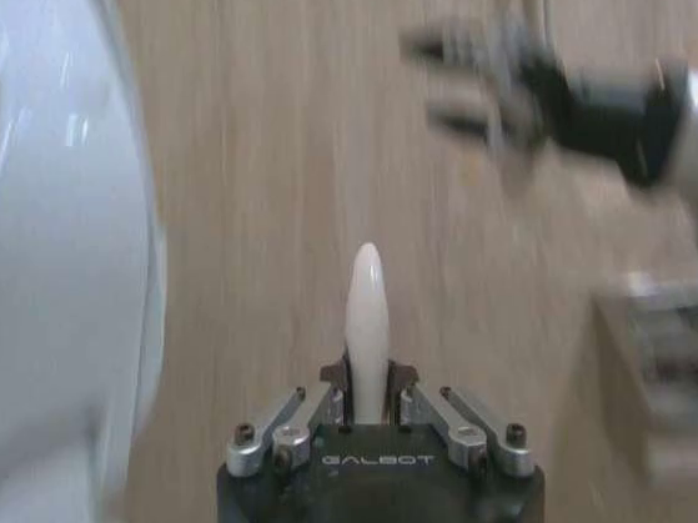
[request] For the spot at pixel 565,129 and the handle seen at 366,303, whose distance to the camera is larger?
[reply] the spot at pixel 565,129
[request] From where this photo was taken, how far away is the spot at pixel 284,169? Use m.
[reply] around 0.537m
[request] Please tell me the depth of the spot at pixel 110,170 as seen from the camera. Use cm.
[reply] around 22.7cm
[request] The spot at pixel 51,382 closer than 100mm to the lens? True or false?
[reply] false
